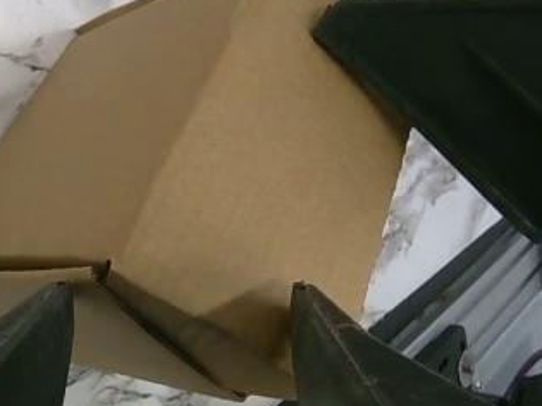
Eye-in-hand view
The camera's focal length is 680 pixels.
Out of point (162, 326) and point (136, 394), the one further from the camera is point (136, 394).
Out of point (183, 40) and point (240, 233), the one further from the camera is point (183, 40).
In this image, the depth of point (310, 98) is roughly 180 mm.
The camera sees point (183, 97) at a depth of 163 mm.
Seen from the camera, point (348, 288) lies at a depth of 172 mm.
